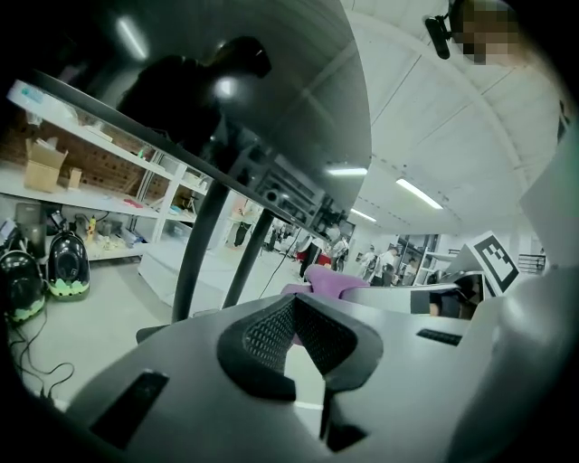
Q: the cloth @ 334,280 further than 0.05 m from cam
A: Yes
B: No
A: A
Q: What distance is the spot at pixel 350,175 from the camera at?
A: 0.28 m
B: 0.42 m
C: 0.64 m
A: C
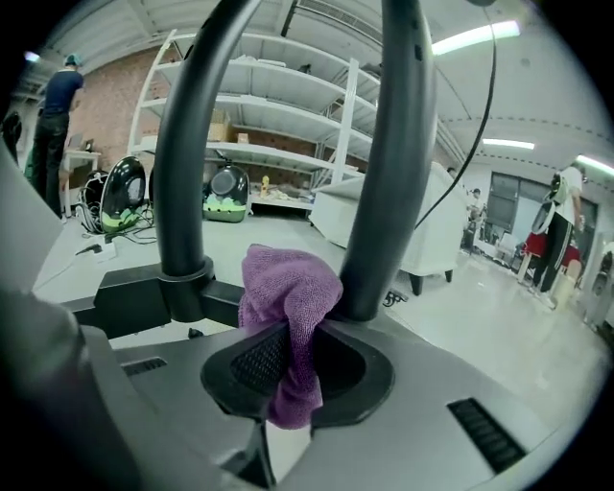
Q: the cloth @ 289,289 further than 0.22 m from cam
A: No
B: Yes
A: A
Q: What distance is the stand @ 395,193 from the camera at?
A: 0.09 m
B: 0.13 m
C: 0.20 m
A: A
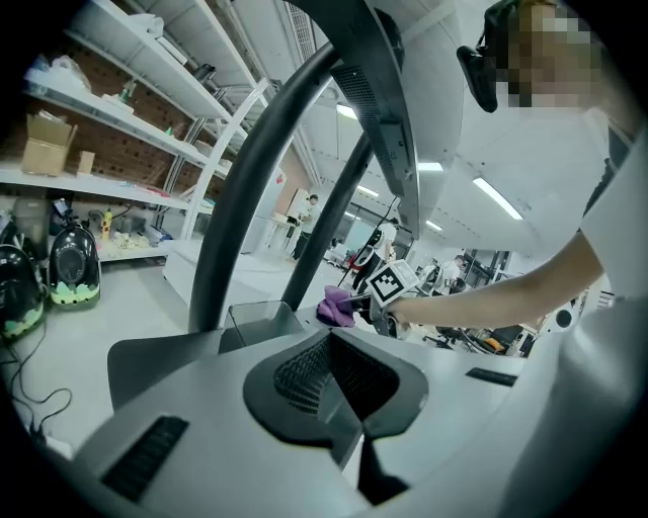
Q: the spot at pixel 292,258 further than 2.7 m from cam
A: No
B: Yes
A: B
Q: What distance is the spot at pixel 419,253 from the camera at?
A: 2.39 m
B: 4.76 m
A: B
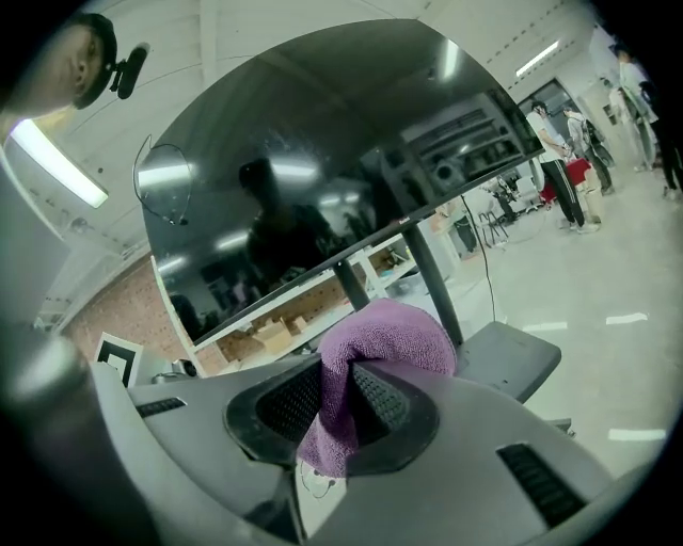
Q: the cloth @ 388,335 further than 0.2 m from cam
A: No
B: Yes
A: A
Q: What distance is the spot at pixel 317,381 from the camera at?
A: 0.17 m
B: 0.09 m
A: B
